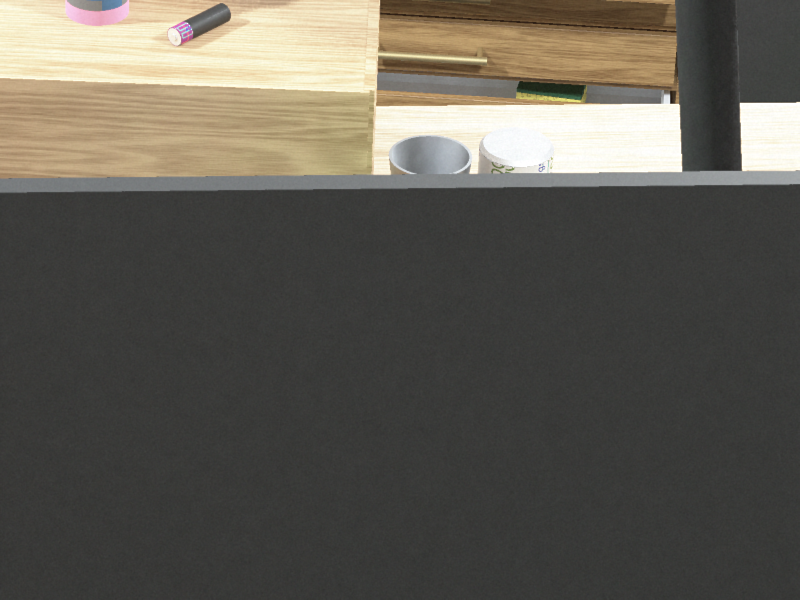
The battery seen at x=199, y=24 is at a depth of 3.34 m.
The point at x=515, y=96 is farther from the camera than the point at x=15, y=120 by 1.69 m.
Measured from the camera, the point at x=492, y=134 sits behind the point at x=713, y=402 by 0.83 m.
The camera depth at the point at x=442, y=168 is 3.69 m.
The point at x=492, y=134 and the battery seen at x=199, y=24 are 0.43 m apart.
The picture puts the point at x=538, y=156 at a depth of 3.63 m.
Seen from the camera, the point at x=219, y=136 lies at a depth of 3.31 m.
